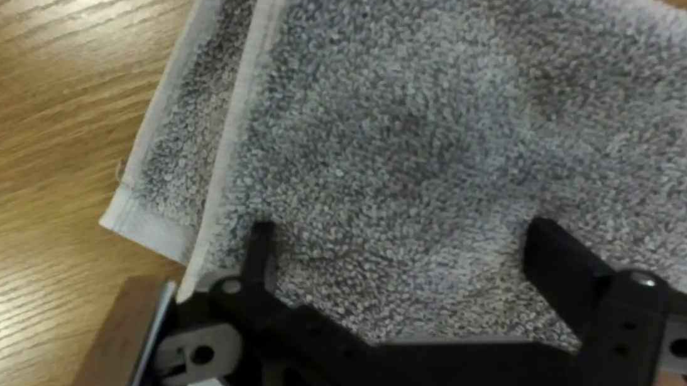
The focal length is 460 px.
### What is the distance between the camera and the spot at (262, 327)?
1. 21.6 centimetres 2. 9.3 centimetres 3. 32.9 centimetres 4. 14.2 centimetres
2

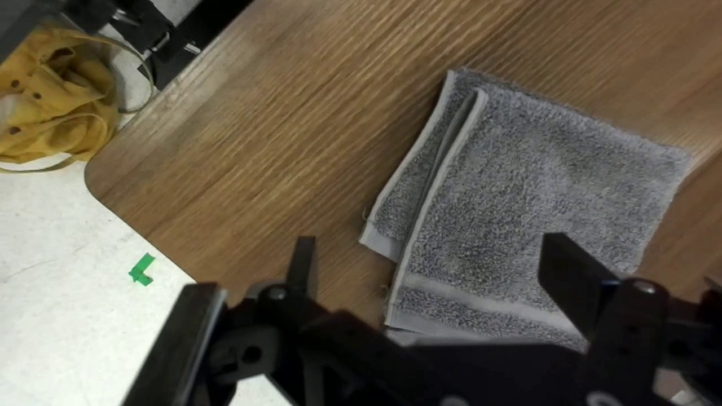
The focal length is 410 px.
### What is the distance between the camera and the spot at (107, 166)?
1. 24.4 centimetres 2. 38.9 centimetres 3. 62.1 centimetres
1

